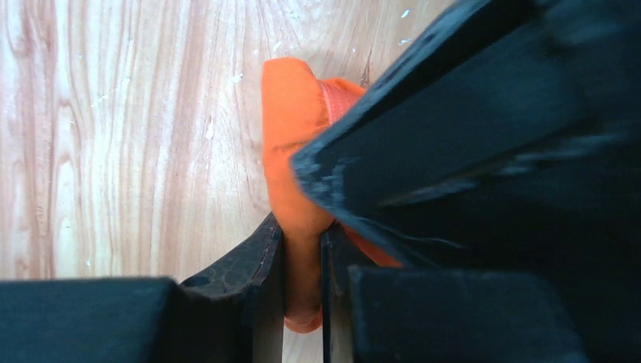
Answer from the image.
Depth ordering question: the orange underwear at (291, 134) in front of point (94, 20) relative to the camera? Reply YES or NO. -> YES
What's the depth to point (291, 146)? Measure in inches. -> Around 4.0 inches
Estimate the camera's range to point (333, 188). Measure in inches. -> Around 3.4 inches
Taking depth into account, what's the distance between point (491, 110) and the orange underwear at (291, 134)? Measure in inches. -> Around 2.4 inches
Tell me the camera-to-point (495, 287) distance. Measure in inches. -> Around 1.3 inches
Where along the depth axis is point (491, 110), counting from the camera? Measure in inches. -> Around 2.1 inches
